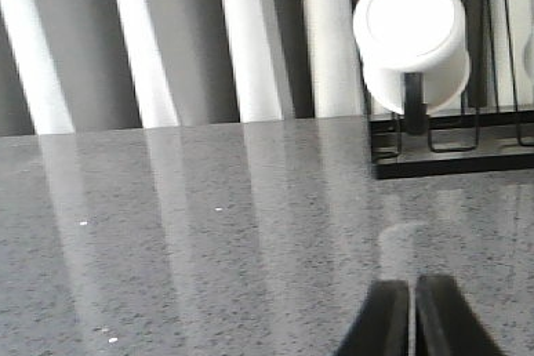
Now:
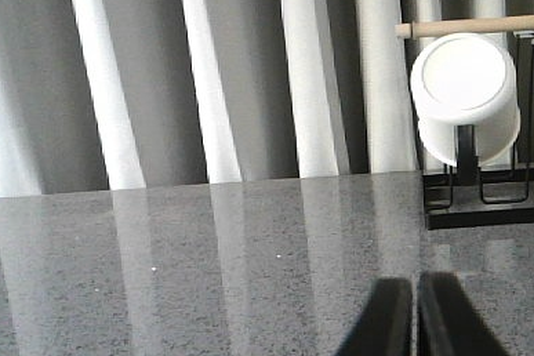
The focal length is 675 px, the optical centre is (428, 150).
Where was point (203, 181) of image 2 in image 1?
[136, 125]
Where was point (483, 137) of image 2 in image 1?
[431, 84]
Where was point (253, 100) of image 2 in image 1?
[187, 39]
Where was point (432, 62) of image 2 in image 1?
[377, 4]
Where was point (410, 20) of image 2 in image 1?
out of view
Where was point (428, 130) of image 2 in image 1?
[374, 76]
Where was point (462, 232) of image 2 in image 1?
[411, 182]
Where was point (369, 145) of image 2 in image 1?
[313, 87]
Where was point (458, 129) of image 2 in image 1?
[405, 76]
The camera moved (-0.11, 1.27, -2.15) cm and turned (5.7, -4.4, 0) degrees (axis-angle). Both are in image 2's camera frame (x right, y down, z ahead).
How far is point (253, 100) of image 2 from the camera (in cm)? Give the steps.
Same point in image 1: (187, 39)
Lens distortion: small
Corrected for the turn = (187, 39) rotated by (-5.7, 4.4, 0) degrees = (246, 109)
Shift in y = 109 - 100 = 9 px, too small to triangulate
Depth ≈ 78.3 cm
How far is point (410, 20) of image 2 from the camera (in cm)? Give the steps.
Same point in image 1: out of view, so can't triangulate
Depth ≈ 75.4 cm
